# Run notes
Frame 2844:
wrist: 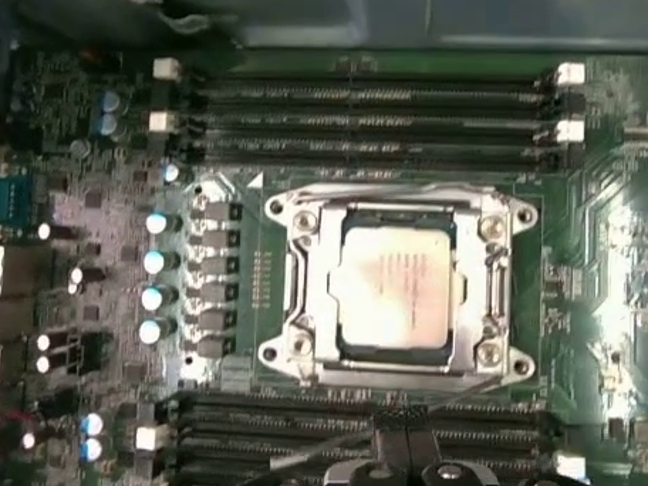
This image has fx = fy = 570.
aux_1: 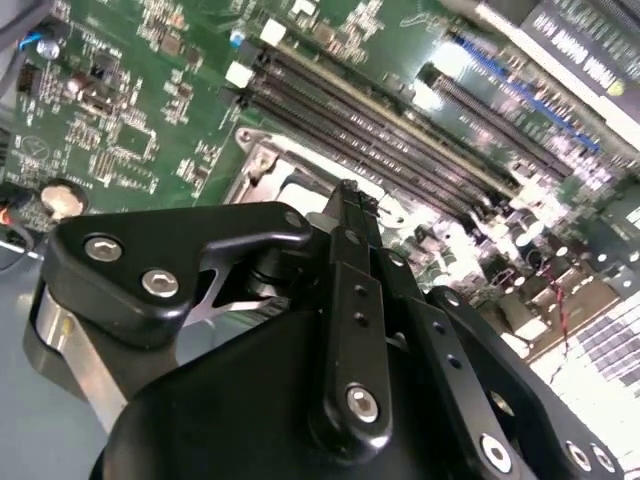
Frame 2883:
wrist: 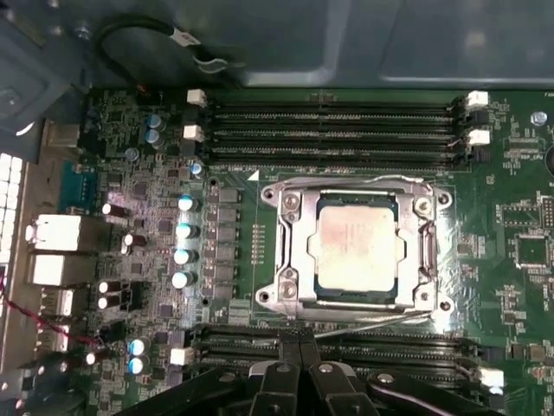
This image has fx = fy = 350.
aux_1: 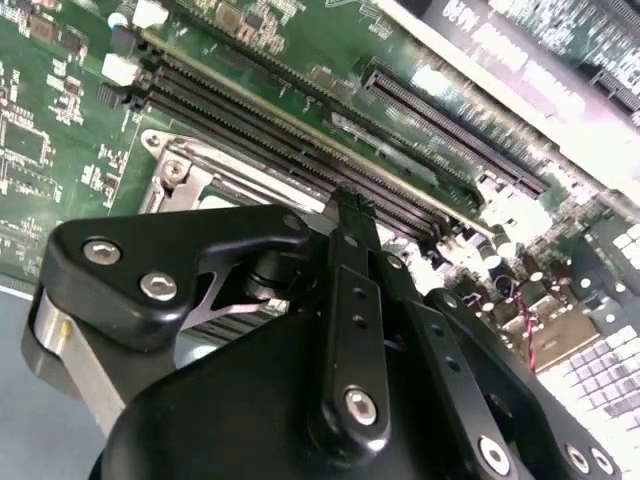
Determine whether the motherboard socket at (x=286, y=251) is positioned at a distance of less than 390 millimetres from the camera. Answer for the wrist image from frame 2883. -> yes
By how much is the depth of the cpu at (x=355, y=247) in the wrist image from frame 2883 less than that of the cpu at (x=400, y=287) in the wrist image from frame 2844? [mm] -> 28 millimetres
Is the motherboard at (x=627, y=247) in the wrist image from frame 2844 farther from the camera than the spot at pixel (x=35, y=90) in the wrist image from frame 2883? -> yes
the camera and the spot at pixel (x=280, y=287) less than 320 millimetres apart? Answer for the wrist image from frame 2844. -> yes
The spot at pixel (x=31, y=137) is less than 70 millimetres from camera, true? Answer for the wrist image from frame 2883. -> no
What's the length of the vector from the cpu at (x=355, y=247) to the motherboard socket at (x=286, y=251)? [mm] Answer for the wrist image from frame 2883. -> 36 millimetres
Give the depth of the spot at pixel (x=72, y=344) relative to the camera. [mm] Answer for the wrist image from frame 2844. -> 221 millimetres
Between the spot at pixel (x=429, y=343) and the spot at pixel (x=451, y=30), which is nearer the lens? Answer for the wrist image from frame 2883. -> the spot at pixel (x=451, y=30)
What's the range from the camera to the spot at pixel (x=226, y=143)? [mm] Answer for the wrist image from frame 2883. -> 193 millimetres
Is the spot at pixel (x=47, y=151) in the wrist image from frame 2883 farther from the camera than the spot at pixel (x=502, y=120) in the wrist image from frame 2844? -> no
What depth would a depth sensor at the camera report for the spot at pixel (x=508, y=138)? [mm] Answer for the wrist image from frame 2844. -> 203 millimetres
